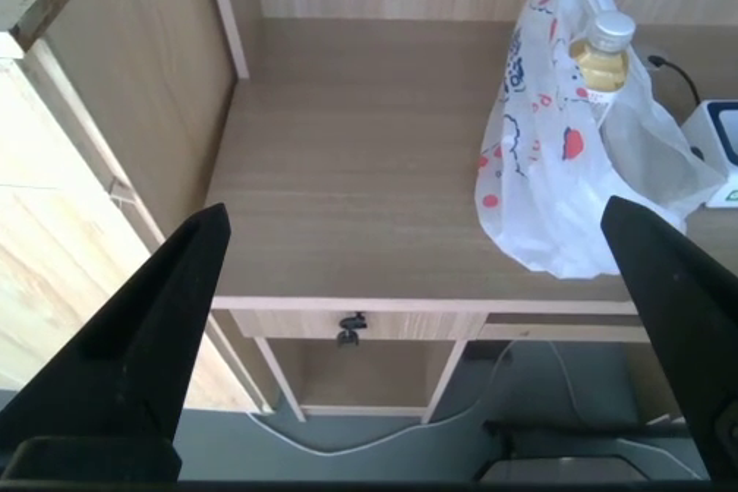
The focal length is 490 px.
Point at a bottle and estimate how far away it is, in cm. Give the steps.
Location: (598, 51)
Edges: (577, 64), (627, 72)
Apparent size = sqrt((627 - 577)^2 + (72 - 64)^2) = 51 px
True size: about 4.8 cm
Depth = focal length * true size / apparent size = 490 * 4.8 / 51 = 46.1 cm
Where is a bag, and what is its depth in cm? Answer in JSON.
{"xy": [555, 169], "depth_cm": 44.8}
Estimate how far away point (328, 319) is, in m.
0.54
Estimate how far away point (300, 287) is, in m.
0.49
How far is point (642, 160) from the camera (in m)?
0.56
